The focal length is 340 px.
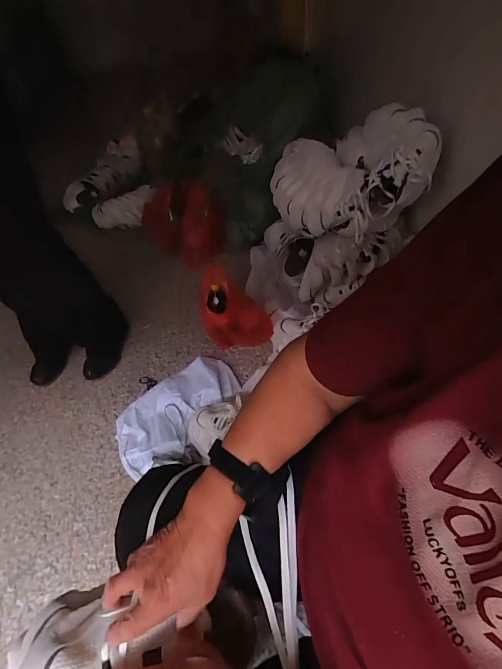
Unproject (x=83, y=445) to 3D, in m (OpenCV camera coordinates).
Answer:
(-0.465, 0.309, 0.951)

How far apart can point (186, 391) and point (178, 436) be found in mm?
133

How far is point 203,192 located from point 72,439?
89.8 cm

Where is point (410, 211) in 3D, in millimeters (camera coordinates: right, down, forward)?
(469, -363, 1006)

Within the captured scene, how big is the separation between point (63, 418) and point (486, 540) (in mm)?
1077

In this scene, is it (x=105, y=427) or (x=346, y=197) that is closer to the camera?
(x=346, y=197)

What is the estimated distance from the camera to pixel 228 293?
3.169ft

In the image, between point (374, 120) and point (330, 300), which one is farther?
point (330, 300)

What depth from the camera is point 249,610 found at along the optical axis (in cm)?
36.5

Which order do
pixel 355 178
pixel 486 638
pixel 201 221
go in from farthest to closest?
pixel 201 221 > pixel 355 178 > pixel 486 638

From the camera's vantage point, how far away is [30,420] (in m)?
1.03

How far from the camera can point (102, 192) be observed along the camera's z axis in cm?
178.5

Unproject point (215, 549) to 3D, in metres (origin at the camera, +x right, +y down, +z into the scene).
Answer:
(-0.035, 0.211, 0.336)

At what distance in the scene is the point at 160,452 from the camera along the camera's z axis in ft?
2.98

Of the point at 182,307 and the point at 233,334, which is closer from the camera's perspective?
the point at 233,334

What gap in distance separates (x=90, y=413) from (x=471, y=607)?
1013 mm

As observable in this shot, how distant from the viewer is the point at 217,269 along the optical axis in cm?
135.7

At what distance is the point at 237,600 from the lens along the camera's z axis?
0.37m

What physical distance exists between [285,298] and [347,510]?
886 millimetres

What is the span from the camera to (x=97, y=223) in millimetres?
1565

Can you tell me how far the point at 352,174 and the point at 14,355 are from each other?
1.24m

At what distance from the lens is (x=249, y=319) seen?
102.2cm

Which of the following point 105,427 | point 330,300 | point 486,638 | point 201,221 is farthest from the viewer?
point 201,221
